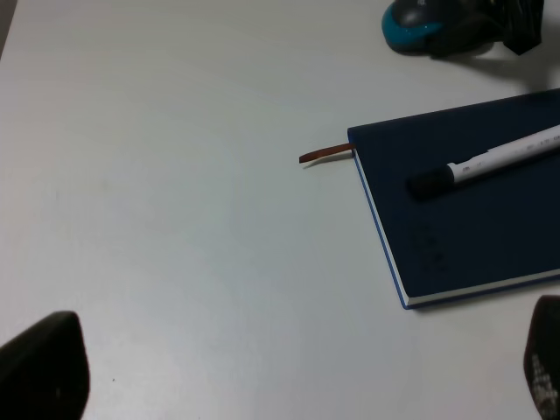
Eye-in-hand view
Q1. lateral offset of the notebook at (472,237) from the end effector's fingertips. Use cm.
A1. Around 12.9 centimeters right.

Q2. lateral offset of the pen from the end effector's fingertips. Use cm.
A2. Around 15.6 centimeters right.

Q3. gripper pushed 10 centimeters where it points... still short of the pen?
A3. Yes.

Q4. Is the notebook beyond where the jaws end up after a 11 centimeters advance along their pointing direction?
A4. Yes.

